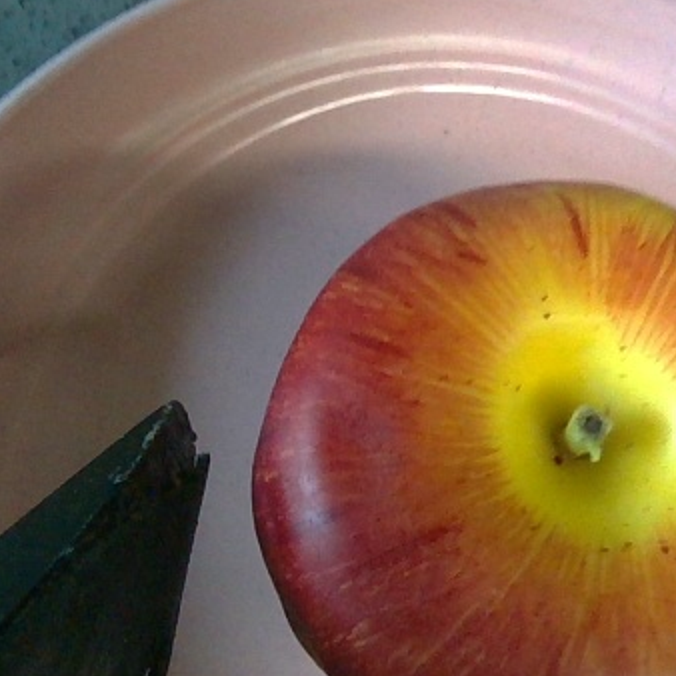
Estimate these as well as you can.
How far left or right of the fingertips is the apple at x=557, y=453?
It's 2 millimetres to the right.
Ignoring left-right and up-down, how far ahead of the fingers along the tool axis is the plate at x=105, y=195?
45 millimetres along the approach axis.
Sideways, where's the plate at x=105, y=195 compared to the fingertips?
Something like 67 millimetres to the left.
